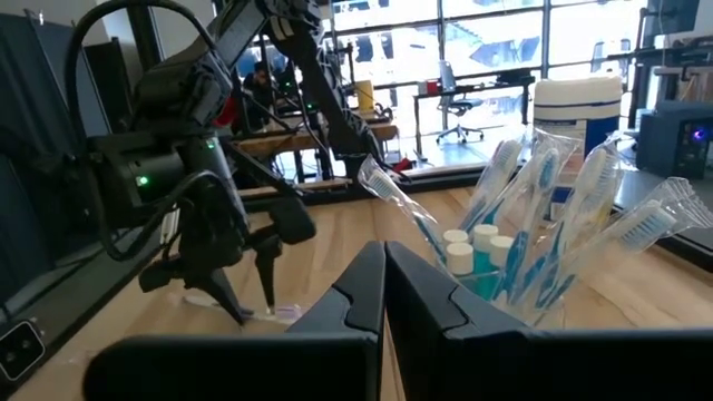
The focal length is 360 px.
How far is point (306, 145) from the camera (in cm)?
174.6
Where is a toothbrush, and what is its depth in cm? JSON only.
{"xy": [546, 170], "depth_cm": 25.8}
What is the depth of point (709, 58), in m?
2.878
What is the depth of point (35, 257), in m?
2.360
